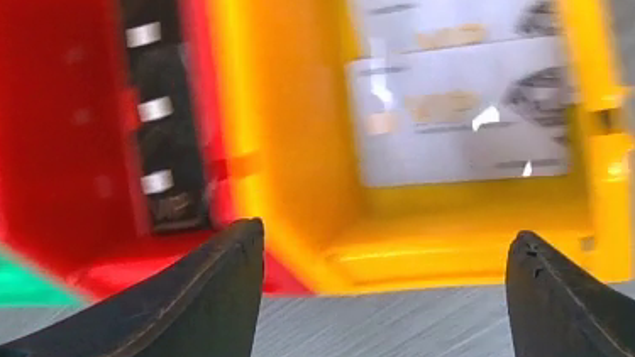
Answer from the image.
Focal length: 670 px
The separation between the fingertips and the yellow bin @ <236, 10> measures 0.11m.
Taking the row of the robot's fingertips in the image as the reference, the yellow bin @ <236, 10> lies above it.
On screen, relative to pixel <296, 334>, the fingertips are higher.
